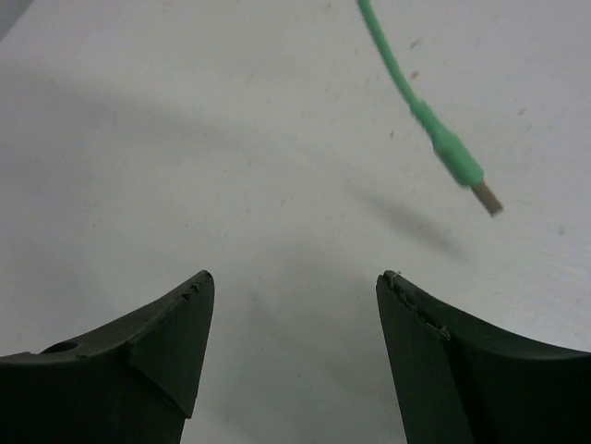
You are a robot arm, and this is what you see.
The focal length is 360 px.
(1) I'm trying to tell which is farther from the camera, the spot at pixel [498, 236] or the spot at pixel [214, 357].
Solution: spot at pixel [214, 357]
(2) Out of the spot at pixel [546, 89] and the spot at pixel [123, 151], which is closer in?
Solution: spot at pixel [546, 89]
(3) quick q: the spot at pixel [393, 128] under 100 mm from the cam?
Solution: No.
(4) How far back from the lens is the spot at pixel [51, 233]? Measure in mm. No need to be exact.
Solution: 312
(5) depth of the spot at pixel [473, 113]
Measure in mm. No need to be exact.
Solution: 216
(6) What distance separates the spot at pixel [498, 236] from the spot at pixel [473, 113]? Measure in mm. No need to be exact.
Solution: 78
